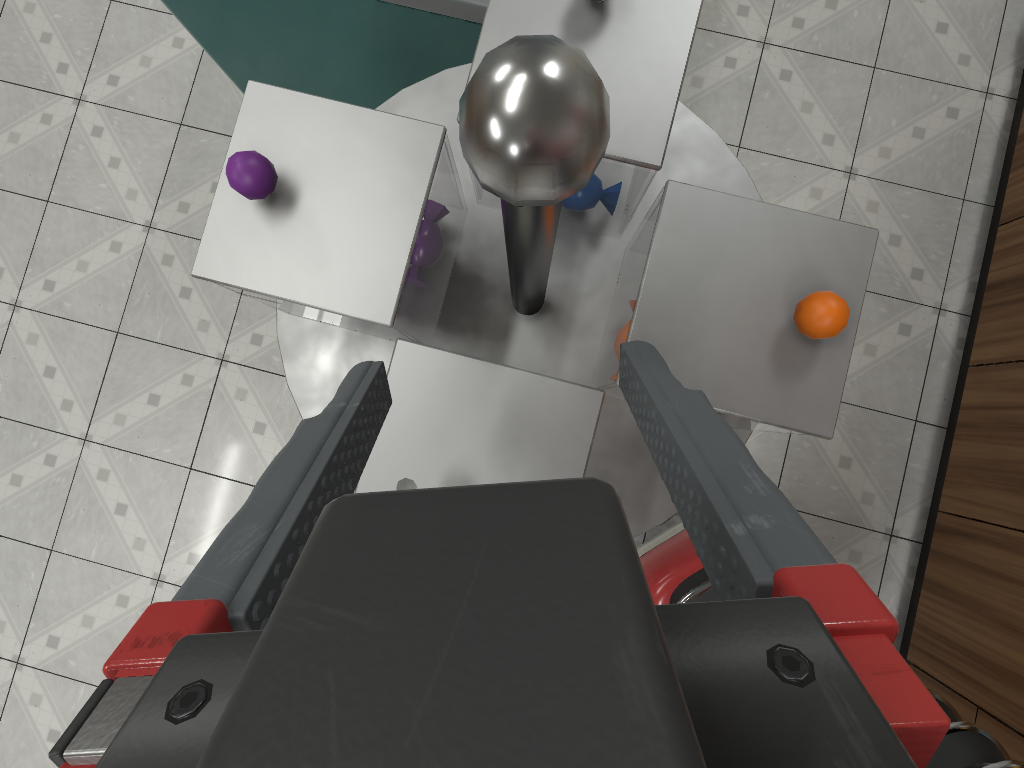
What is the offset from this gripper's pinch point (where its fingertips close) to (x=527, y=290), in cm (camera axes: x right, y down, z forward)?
(1.2, -5.1, 11.3)

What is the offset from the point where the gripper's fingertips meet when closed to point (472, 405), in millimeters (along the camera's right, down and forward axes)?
(-17, 15, 78)

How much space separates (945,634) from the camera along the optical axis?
117.4cm

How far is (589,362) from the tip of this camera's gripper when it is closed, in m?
0.19

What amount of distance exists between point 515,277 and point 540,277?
14 millimetres

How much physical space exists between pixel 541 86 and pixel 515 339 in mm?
239

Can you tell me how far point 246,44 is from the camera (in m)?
0.78

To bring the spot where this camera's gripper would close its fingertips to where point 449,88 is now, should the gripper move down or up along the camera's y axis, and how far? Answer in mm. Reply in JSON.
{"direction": "up", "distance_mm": 221}

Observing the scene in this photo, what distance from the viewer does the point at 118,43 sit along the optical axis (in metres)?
1.53

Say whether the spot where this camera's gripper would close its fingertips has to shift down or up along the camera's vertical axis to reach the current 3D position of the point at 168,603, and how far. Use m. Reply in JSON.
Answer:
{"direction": "down", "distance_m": 0.039}

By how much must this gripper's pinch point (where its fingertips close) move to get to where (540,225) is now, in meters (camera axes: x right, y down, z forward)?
(0.014, -0.057, 0.016)

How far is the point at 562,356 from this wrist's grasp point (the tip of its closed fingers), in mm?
188

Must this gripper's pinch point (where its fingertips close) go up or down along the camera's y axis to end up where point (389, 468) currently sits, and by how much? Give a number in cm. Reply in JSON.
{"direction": "down", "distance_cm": 4.7}

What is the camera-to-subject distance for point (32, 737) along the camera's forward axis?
55.47 inches

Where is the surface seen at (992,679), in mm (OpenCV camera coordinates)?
(1048, 645, 1046)

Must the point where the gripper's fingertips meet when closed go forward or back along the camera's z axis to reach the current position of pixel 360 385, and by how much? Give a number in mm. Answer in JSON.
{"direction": "back", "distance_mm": 20}

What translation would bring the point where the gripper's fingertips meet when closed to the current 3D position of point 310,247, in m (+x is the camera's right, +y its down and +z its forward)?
(-0.103, -0.068, 0.084)

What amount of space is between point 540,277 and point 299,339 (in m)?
0.20

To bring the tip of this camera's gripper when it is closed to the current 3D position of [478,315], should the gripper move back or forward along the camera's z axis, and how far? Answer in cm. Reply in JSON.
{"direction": "forward", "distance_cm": 18.6}

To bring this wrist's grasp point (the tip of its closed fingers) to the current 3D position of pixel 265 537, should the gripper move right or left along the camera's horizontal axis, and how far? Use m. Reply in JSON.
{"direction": "left", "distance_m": 0.044}
